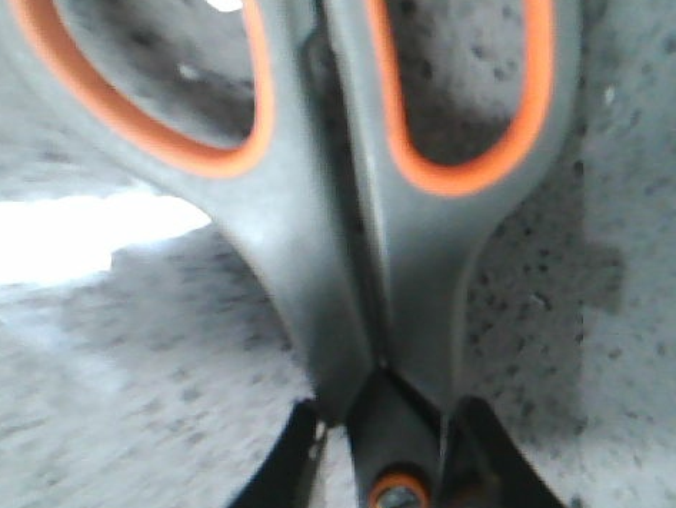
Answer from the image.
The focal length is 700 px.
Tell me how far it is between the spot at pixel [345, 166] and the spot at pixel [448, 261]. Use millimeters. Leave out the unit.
23

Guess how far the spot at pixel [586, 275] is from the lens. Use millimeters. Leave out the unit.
128

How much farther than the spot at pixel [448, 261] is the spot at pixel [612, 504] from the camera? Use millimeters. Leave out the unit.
36

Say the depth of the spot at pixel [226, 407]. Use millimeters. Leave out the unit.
139

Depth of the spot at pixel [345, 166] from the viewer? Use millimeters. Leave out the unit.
112

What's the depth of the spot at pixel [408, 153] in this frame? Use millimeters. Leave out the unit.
101

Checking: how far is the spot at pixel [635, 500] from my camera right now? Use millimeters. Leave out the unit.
142

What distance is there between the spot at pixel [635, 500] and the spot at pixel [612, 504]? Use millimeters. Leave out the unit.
5

